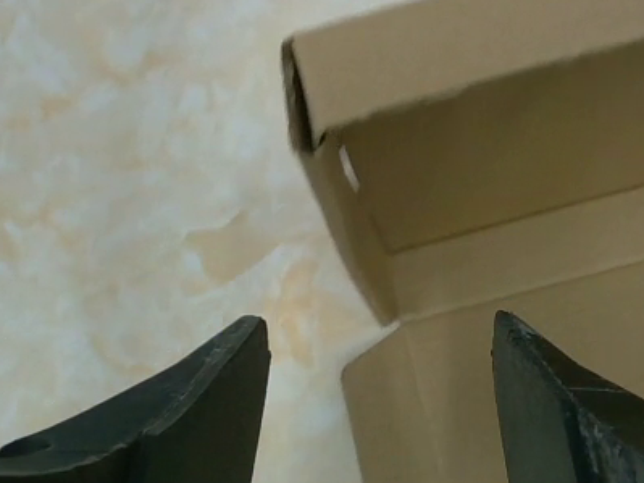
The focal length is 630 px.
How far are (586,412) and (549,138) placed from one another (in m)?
0.125

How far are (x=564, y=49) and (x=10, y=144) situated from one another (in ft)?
0.914

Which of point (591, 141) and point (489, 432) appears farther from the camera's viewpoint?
point (489, 432)

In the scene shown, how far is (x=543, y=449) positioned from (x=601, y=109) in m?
0.119

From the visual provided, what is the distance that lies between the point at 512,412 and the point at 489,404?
11.4cm

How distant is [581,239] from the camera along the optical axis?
24.3cm

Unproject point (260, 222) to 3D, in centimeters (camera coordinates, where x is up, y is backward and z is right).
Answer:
(0.8, -27.6, -2.6)

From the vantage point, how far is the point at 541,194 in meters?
0.230

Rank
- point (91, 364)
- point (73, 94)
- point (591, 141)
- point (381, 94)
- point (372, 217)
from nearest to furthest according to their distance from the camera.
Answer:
point (381, 94) → point (591, 141) → point (372, 217) → point (91, 364) → point (73, 94)

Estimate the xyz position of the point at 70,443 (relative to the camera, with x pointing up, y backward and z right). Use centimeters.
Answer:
(-2.4, -7.8, -3.0)

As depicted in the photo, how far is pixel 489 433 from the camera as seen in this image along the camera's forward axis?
22.6cm

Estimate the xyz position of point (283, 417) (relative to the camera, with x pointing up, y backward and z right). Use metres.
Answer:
(-0.068, -0.245, -0.015)

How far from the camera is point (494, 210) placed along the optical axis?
23.6 centimetres

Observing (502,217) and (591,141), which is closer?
(591,141)

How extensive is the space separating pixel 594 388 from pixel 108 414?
0.236ft

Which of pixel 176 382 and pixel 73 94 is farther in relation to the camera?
pixel 73 94

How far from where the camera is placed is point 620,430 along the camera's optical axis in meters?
0.077

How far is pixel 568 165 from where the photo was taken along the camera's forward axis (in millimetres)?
212

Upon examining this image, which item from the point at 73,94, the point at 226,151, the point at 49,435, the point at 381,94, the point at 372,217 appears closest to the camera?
the point at 49,435

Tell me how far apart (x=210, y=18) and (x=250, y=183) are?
0.096m

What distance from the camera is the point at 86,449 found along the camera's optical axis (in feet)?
0.242

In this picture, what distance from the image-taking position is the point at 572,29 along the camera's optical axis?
0.129 m

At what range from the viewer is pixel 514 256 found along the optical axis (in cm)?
24.7
